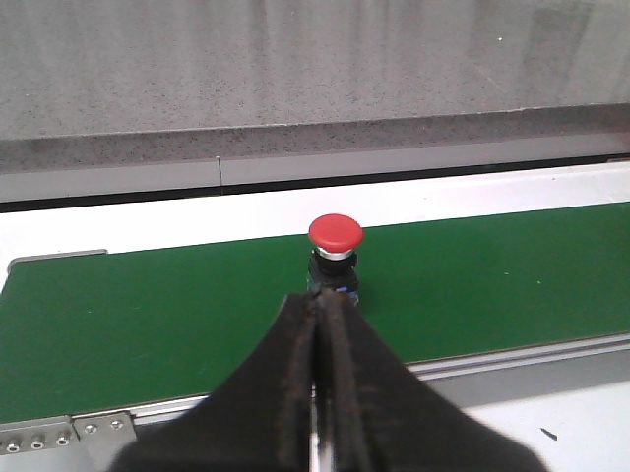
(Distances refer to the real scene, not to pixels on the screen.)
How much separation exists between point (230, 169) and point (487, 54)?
0.441 m

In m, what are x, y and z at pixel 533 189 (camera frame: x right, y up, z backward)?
(0.281, 0.032, -0.627)

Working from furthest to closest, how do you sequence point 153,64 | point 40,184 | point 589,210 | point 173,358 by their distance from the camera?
point 153,64, point 40,184, point 589,210, point 173,358

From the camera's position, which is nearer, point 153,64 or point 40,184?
point 40,184

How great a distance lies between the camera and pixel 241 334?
0.353 meters

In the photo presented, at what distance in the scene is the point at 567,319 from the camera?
369mm

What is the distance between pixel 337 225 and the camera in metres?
0.327

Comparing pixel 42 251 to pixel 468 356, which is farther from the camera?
pixel 42 251

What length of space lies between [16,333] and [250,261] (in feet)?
0.582

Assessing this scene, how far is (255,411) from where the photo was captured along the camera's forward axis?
0.067 metres

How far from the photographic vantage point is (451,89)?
0.634 meters

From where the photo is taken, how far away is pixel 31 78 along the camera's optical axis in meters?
0.629

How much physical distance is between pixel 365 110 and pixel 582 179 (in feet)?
1.021

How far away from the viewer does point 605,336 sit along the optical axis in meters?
0.359

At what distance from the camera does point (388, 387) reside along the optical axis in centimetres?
7.4

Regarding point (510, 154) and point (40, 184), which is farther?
point (510, 154)

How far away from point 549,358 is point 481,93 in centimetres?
37.7

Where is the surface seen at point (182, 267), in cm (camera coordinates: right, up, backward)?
(-11.1, -4.5, -40.5)

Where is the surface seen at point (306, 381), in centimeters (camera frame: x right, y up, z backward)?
(-0.1, -2.7, -7.9)

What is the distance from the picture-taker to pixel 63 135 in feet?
1.697

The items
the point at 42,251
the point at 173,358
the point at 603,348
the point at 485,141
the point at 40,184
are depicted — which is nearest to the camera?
the point at 173,358

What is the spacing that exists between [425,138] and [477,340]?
1.007ft

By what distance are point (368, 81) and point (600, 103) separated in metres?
0.293
